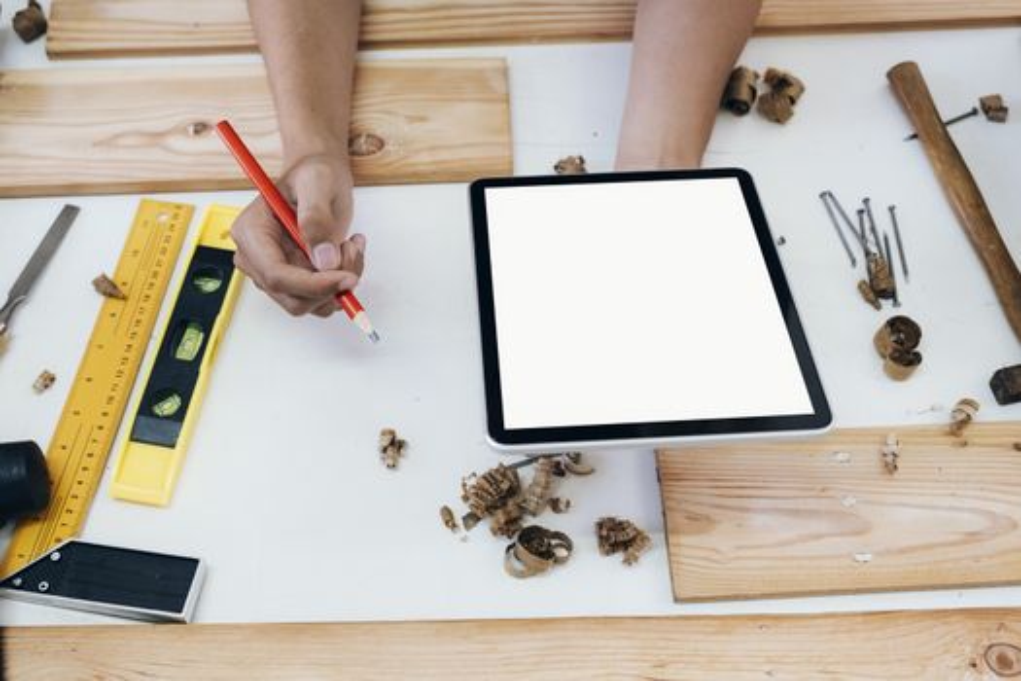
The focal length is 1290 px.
From where this photo was taken, how far away is the tablet near (636, 314), in millimeters? A rough figure will do. Tell me briefly.
That's 810 millimetres.
2000 millimetres: is the wood shaving near (537, 551) farther than that from the camera?
No
Kindly provide the distance between the red pencil near (286, 218) and the spot at (90, 166). [millimeters] A rough figure will do. Tell me briefly.
About 229 millimetres, straight-line.
Tell me how far into the scene the spot at (666, 320) sits, measured from the camera. [millimeters] A rough figure will do. Tell me briefly.
It's 810 millimetres away.
How far is the red pencil near (286, 218) from me, looking through this camera, in millimeters? A rough figure will do. Tell me briefly.
It's roughly 909 millimetres from the lens.
Kindly provide the distance between the wood shaving near (537, 551) and the tablet near (636, 314). [millimeters] A rough figure will do. Tell me briefly.
Somewhere around 175 millimetres.
Tell me the distance between the camera and the spot at (238, 442). [millimeters] A rough figure will do. Tell me briefly.
Its depth is about 914 millimetres.
